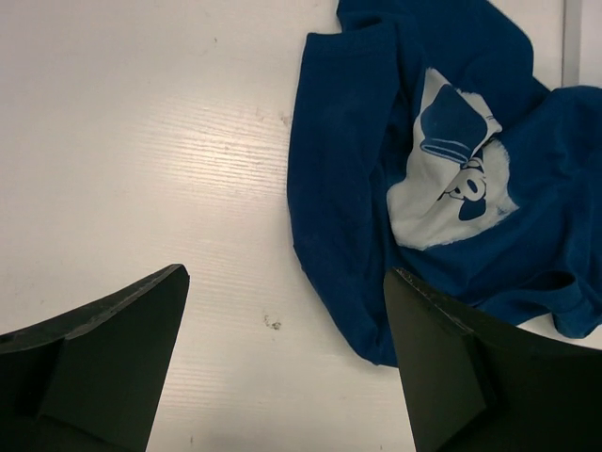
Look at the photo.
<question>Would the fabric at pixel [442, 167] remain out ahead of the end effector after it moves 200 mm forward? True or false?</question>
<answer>false</answer>
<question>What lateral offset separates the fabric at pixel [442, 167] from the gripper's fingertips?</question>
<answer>Close to 12.4 cm to the right.</answer>
